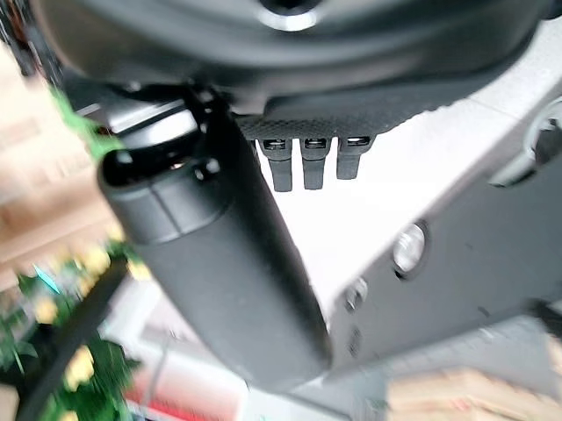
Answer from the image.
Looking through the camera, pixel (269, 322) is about 0.083 m away.
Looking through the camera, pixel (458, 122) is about 0.610 m away.
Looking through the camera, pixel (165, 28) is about 0.040 m away.
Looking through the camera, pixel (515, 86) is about 0.526 m away.
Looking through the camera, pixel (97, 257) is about 0.409 m away.
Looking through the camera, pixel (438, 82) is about 0.052 m away.
